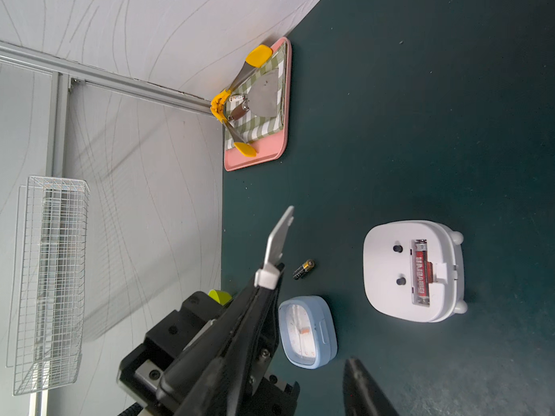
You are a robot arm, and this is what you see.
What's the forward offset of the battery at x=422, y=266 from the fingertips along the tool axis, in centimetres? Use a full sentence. Along the gripper's pointing direction, the battery at x=422, y=266 lies ahead of the fingertips by 14.2 centimetres.
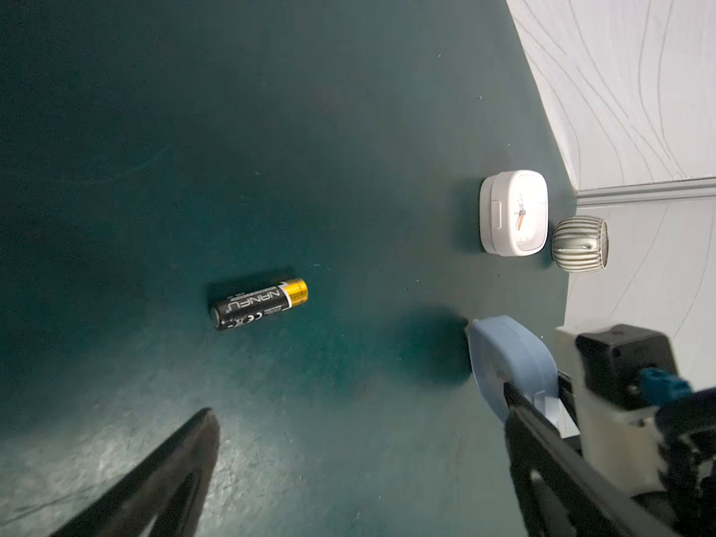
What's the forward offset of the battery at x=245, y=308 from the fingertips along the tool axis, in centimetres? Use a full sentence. Along the gripper's pointing direction, the battery at x=245, y=308 lies ahead of the fingertips by 5.7 centimetres.
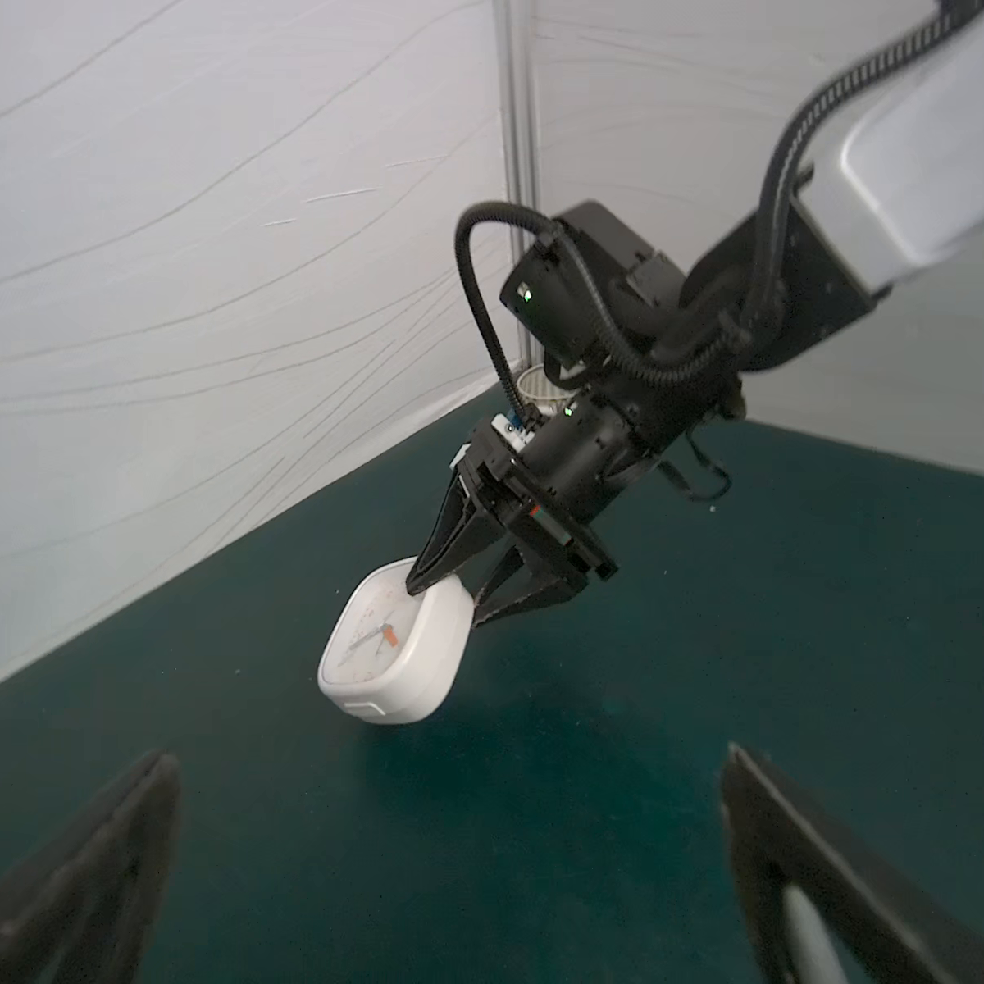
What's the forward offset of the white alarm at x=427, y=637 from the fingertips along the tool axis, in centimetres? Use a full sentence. Along the gripper's pointing direction, the white alarm at x=427, y=637 lies ahead of the fingertips by 18.1 centimetres.
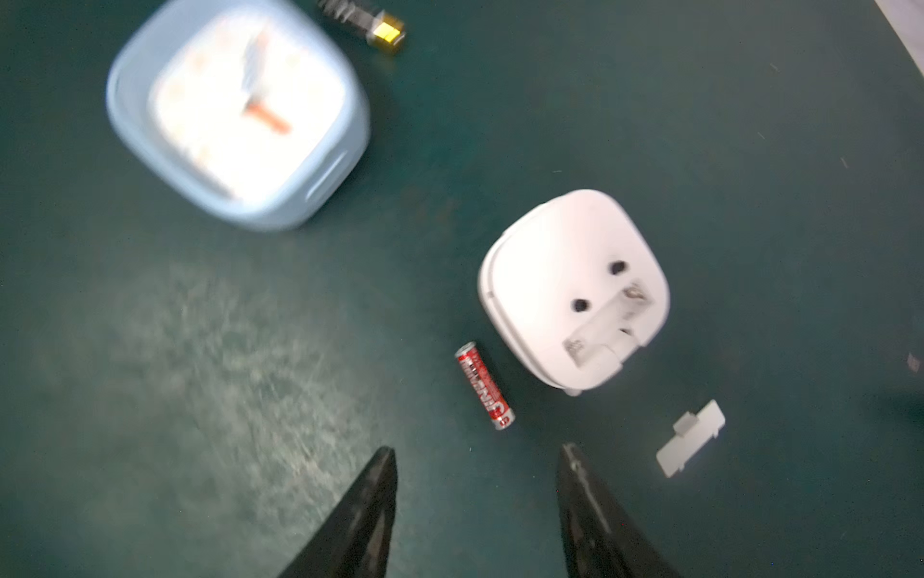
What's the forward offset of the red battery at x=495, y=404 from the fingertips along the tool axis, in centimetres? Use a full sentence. Along the gripper's pointing direction, the red battery at x=495, y=404 lies ahead of the fingertips by 8.1 centimetres.
